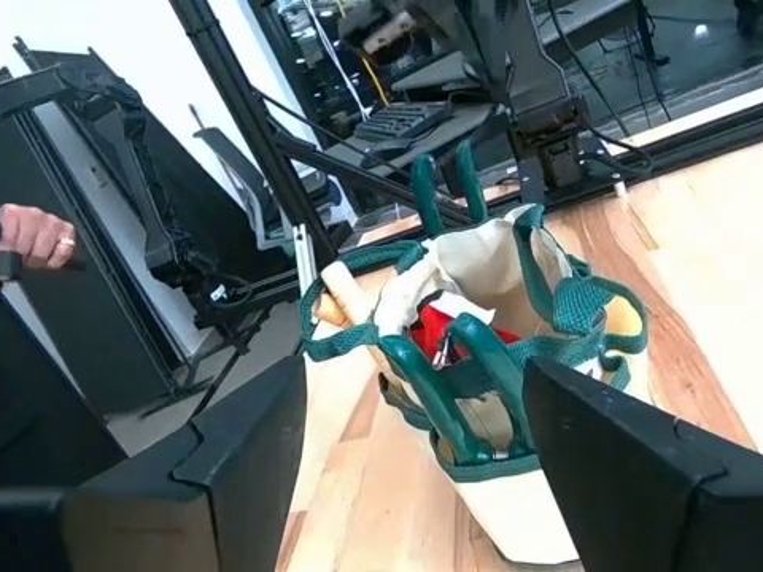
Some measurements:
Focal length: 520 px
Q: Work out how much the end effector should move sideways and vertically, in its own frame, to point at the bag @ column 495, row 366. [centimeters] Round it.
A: 4 centimetres right and 5 centimetres down.
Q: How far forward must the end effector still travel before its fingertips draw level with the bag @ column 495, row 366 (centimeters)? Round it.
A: Approx. 8 centimetres.
